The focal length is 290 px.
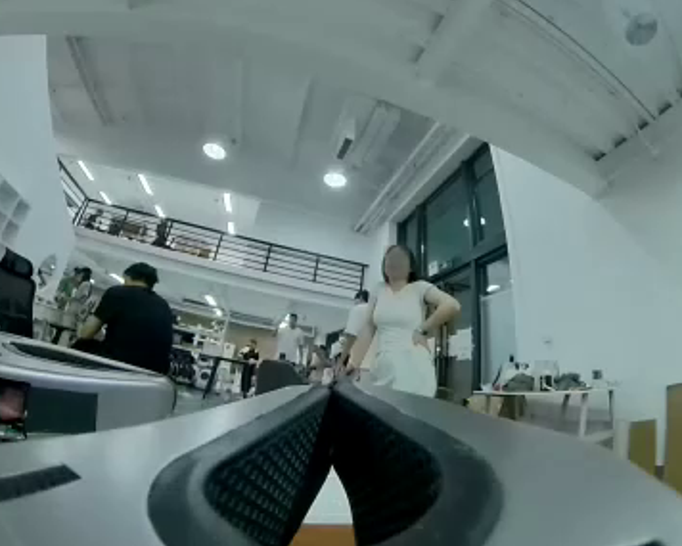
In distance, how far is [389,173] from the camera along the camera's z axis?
6.175 m

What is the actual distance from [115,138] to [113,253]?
294.8 centimetres

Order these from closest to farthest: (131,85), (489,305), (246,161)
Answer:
(489,305)
(131,85)
(246,161)

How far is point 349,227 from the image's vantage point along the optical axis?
24.991 ft

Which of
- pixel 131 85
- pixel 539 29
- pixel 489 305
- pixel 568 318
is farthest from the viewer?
pixel 131 85

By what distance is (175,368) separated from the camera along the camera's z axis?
5.339 m

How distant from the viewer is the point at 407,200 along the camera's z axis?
5940 mm

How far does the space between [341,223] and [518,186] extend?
16.476 ft

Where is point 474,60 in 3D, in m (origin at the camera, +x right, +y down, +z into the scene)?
(0.846, -1.298, 1.406)

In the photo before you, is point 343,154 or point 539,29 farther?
point 343,154

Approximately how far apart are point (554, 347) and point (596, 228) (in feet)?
3.761

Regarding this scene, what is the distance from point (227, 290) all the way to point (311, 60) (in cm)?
587.1

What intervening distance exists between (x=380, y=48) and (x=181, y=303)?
6.529 meters

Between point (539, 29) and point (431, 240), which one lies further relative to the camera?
point (431, 240)

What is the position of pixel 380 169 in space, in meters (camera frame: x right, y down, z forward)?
(0.889, -2.300, 6.104)

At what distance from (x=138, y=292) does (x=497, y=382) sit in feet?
8.936

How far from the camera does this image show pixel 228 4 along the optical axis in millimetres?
1157

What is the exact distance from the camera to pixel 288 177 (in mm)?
6894

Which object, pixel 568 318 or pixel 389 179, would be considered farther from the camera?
pixel 389 179

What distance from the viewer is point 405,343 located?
1421 mm

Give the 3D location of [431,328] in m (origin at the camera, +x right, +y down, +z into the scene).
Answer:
(0.458, 0.286, 1.425)

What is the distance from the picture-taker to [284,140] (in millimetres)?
5895

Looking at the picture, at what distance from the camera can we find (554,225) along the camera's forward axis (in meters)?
2.517
